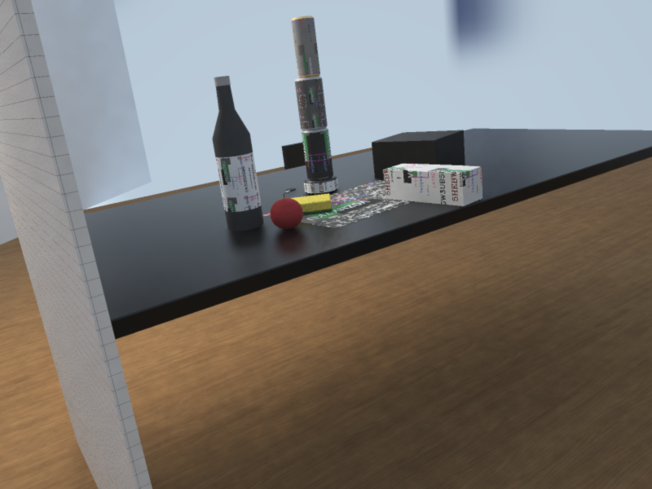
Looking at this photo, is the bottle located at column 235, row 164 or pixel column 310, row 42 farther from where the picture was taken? pixel column 310, row 42
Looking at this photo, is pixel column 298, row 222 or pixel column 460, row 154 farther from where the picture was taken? pixel column 460, row 154
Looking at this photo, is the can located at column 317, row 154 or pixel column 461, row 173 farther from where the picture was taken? can located at column 317, row 154
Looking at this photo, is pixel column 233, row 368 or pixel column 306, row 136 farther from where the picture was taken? pixel column 233, row 368
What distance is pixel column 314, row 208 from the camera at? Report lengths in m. 1.20
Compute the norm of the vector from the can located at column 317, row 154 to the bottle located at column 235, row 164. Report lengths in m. 0.31
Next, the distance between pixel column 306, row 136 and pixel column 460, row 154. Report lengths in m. 0.43
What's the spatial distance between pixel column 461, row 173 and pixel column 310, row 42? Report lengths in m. 0.49
